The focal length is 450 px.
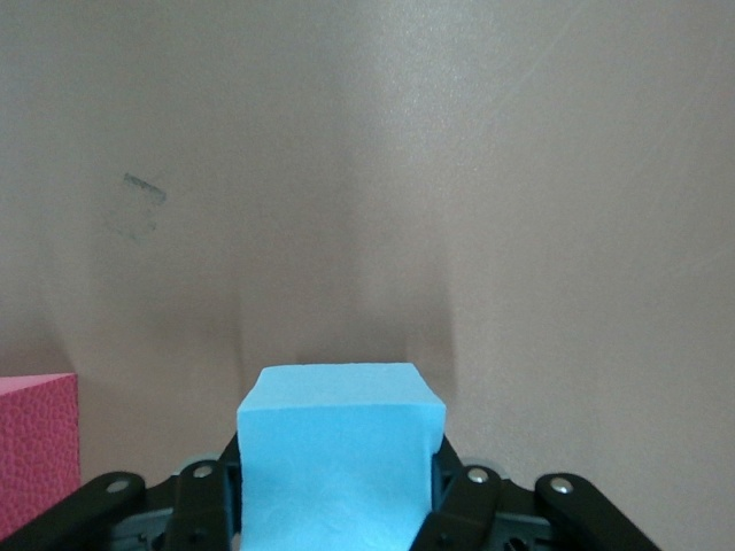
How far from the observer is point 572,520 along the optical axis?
0.095 metres

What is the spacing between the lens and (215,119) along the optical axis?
0.615ft

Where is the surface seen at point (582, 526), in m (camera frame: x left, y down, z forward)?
(-0.045, 0.052, 0.093)

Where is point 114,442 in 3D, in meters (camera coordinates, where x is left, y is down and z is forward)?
(0.107, 0.067, 0.183)

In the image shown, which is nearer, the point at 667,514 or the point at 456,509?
the point at 456,509

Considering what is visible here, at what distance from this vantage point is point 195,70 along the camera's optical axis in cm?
18.8

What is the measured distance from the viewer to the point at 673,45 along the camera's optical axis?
190 millimetres

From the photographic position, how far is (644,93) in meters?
0.190

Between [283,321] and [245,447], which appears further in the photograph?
[283,321]

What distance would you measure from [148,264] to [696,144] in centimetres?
23.8

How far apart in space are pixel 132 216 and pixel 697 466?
25.8 cm

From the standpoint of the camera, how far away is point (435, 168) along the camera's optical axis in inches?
7.39

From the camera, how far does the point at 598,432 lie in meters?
0.184

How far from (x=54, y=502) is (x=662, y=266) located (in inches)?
10.25

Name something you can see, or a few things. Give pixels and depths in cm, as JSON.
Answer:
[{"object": "held cube", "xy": [339, 454], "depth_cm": 12.2}, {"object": "red cube", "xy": [33, 454], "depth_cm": 15.9}]

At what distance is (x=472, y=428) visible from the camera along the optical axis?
18.4 cm

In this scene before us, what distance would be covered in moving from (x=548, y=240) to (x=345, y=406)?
11.6 centimetres

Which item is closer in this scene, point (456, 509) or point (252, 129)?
point (456, 509)
